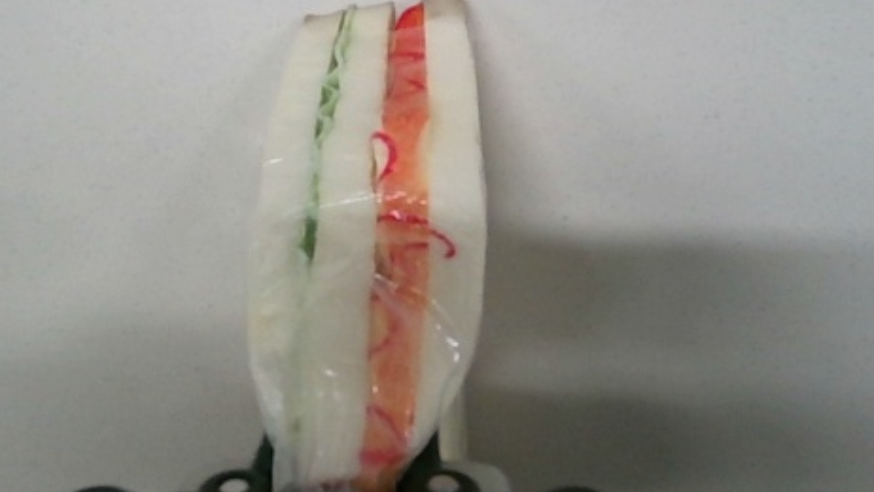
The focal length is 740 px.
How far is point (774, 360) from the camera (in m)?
0.218
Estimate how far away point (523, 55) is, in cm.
21.1
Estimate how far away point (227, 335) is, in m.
0.230
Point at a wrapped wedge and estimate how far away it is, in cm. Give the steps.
Location: (369, 281)
Edges: (248, 315), (481, 315)
Span in the image = 481 − 248 = 233 px
Actual span ≈ 4.3 cm
Depth = focal length × actual span / span in the image = 740 × 4.3 / 233 = 13.7 cm
